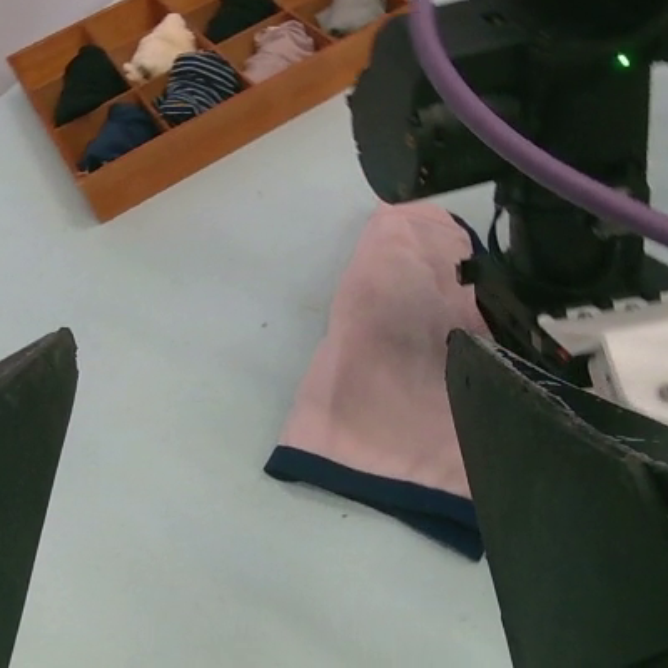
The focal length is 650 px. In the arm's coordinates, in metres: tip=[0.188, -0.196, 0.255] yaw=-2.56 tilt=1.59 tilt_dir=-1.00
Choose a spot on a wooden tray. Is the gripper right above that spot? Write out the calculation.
Wooden tray: at (221, 126)
Spot straight below the gripper: (368, 615)
Gap right in the image ~ -0.081 m
Gap up in the image ~ 0.376 m
Image right, in the arm's axes = (cos(yaw), sin(yaw)) = (cos(-2.56), sin(-2.56)) = (-0.836, -0.549)
Image up, in the arm's axes = (-sin(yaw), cos(yaw)) = (0.549, -0.836)
Move = gap right * image right + gap up * image up = -0.081 * (-0.836, -0.549) + 0.376 * (0.549, -0.836) = (0.274, -0.270) m
Goal = tip + move = (0.188, -0.196) + (0.274, -0.270) = (0.462, -0.466) m
Length of the move = sqrt(0.274**2 + (-0.270)**2) = 0.385 m
Lined up (within 0.02 m)? 0.385 >= 0.02, so no
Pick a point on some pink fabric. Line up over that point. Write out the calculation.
Pink fabric: at (369, 413)
Spot straight below the gripper: (368, 615)
Gap right in the image ~ 0.013 m
Gap up in the image ~ 0.112 m
Image right, in the arm's axes = (cos(yaw), sin(yaw)) = (cos(-2.56), sin(-2.56)) = (-0.836, -0.549)
Image up, in the arm's axes = (-sin(yaw), cos(yaw)) = (0.549, -0.836)
Move = gap right * image right + gap up * image up = 0.013 * (-0.836, -0.549) + 0.112 * (0.549, -0.836) = (0.051, -0.101) m
Goal = tip + move = (0.188, -0.196) + (0.051, -0.101) = (0.239, -0.297) m
Length of the move = sqrt(0.051**2 + (-0.101)**2) = 0.113 m
Lined up before moving (within 0.02 m)? 0.113 >= 0.02, so no
